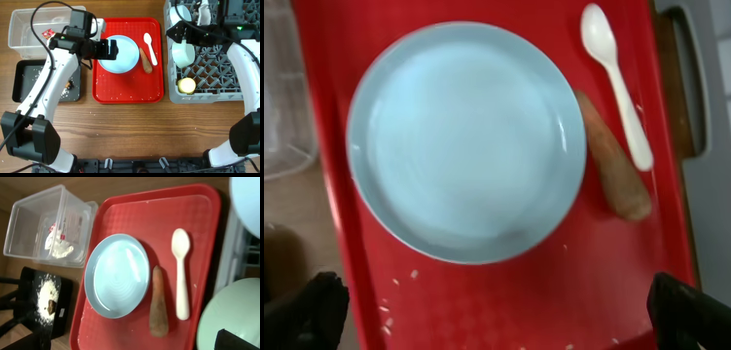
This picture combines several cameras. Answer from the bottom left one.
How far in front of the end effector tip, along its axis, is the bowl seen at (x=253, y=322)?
37 millimeters
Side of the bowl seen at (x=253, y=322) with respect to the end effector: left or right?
right
